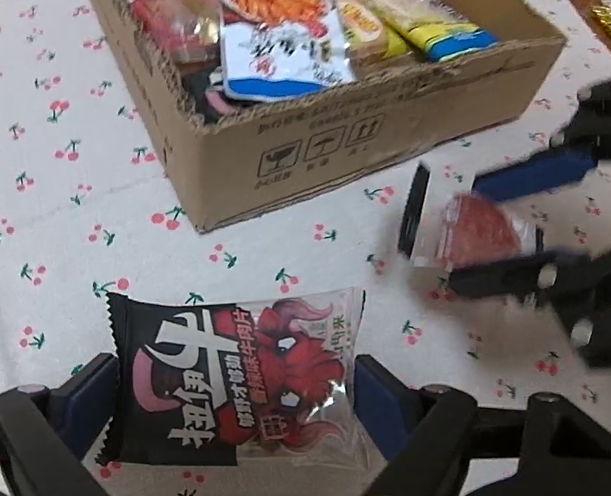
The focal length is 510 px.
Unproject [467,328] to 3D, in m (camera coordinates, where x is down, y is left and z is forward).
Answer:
(0.041, -0.084, 0.248)

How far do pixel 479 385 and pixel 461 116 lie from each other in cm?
15.1

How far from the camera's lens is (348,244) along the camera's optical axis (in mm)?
256

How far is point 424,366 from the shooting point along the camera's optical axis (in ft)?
0.76

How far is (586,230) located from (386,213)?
150 millimetres

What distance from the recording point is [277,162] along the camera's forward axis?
22.0 cm

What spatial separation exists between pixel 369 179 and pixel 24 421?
231 mm

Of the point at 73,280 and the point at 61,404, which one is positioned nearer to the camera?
the point at 61,404

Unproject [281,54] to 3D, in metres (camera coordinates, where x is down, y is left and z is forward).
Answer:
(-0.102, 0.011, 0.254)

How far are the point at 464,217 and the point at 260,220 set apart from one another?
101 mm

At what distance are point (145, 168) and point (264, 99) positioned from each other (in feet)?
0.24

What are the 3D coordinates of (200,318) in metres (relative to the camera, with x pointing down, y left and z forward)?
(0.021, 0.031, 0.147)

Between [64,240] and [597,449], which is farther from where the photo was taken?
[64,240]

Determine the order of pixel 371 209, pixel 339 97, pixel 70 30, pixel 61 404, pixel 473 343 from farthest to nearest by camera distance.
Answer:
pixel 70 30 → pixel 371 209 → pixel 473 343 → pixel 339 97 → pixel 61 404

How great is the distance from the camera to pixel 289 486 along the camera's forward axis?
0.636 feet

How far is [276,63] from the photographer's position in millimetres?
251

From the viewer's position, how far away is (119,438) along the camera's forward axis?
0.439 feet

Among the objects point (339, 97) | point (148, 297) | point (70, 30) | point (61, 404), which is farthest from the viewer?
point (70, 30)

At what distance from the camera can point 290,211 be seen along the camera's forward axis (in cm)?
26.0

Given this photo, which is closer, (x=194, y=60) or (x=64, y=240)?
(x=64, y=240)

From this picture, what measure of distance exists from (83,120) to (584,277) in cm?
26.0

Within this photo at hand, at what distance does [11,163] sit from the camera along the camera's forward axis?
0.24m

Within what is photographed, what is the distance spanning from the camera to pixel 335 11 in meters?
0.29
